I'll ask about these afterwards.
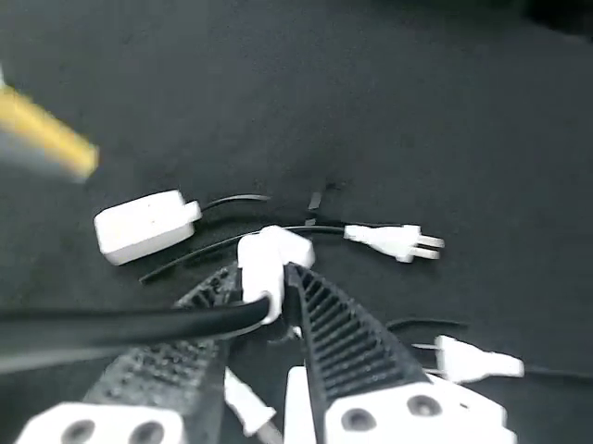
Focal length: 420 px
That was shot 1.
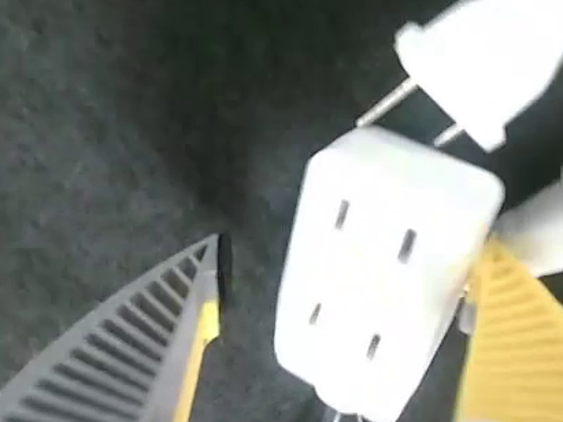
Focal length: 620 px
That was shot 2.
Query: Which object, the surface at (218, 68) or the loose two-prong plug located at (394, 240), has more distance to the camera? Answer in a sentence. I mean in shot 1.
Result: Ranking the surface at (218, 68) and the loose two-prong plug located at (394, 240) by depth, the farther comes out as the surface at (218, 68).
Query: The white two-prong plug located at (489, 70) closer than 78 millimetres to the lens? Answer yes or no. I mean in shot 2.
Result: No.
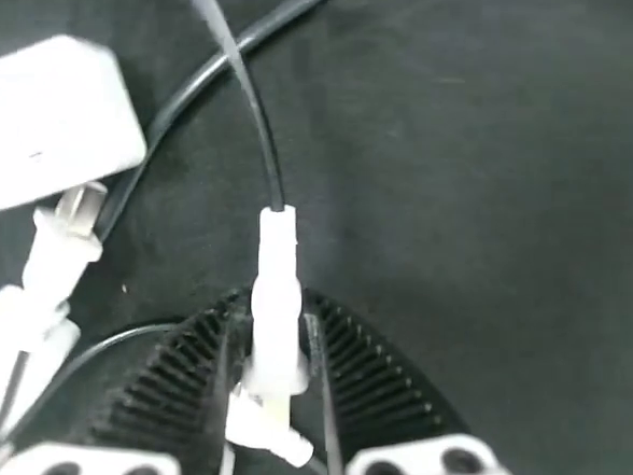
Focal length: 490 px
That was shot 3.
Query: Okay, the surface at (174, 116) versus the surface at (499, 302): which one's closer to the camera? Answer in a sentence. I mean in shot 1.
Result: Of the two, the surface at (174, 116) and the surface at (499, 302), the one nearest the camera is the surface at (499, 302).
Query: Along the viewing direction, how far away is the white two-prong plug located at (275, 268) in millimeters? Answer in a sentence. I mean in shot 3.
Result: The white two-prong plug located at (275, 268) appears at a camera distance of 120 millimetres.
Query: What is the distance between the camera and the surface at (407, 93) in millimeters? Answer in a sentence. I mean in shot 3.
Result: The surface at (407, 93) appears at a camera distance of 134 millimetres.
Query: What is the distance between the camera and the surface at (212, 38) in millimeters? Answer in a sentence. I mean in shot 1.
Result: The distance between the camera and the surface at (212, 38) comes out to 356 millimetres.
